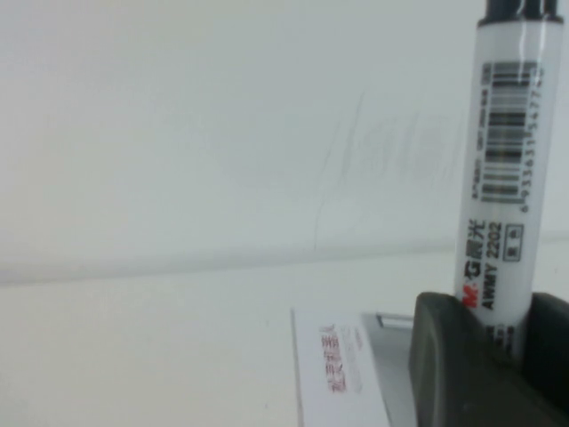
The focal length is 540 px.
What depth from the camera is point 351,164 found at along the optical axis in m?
0.535

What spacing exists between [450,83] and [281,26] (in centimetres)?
18.2

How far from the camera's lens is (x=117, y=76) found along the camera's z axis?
422mm

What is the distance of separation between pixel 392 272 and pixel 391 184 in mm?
92

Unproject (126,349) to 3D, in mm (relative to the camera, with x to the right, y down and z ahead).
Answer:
(-119, 97, 406)

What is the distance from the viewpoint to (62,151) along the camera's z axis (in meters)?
0.436

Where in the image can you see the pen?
[500, 178]

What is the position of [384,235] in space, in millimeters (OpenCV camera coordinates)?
(108, 18, 594)

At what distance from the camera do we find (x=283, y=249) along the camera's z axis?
1.827 ft

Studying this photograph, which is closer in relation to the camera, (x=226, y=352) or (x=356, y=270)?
(x=226, y=352)

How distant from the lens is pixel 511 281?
103 millimetres

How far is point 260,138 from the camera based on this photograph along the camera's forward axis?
48.7cm

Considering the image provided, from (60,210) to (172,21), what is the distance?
18.3 centimetres

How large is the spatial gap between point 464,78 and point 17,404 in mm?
462

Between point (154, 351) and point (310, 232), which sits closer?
point (154, 351)

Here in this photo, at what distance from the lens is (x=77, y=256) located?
19.29 inches

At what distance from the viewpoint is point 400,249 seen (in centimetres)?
60.8
